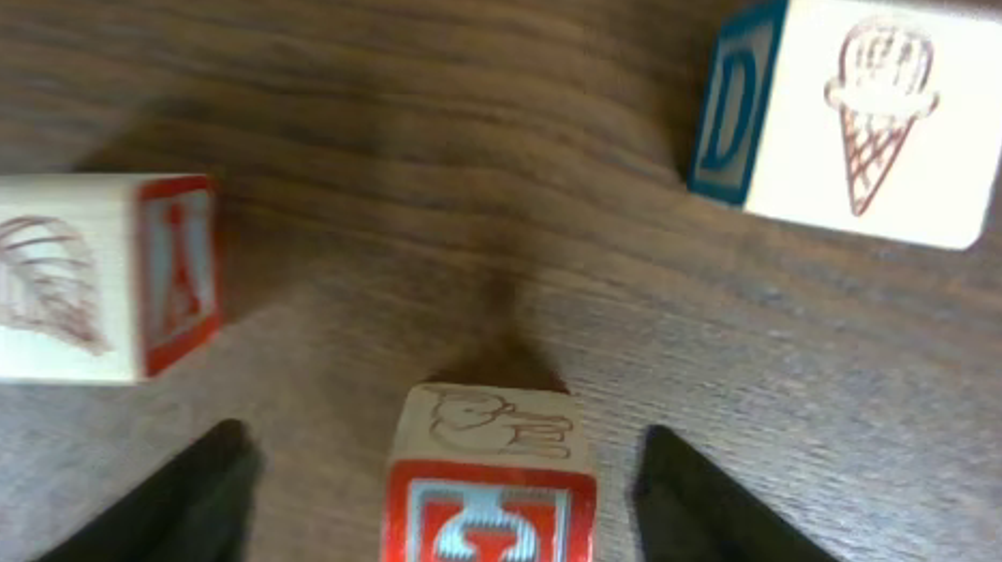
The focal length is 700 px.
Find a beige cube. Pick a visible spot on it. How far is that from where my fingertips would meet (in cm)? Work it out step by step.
Where the fingertips would meet: pixel (438, 459), depth ≈ 9.5 cm
Beige cube: pixel (71, 256), depth ≈ 9.8 cm
Forward = object depth − fingertip depth = 9.8 − 9.5 = 0.3 cm
Right of the fingertips ≈ -5.2 cm
Down from the fingertips ≈ -2.7 cm
Straight-line distance = √(forward² + right² + down²) = √(0.3² + (-5.2)² + (-2.7)²) = 5.9 cm
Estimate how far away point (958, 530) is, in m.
0.124
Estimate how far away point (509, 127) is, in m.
0.123
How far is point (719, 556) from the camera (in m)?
0.067
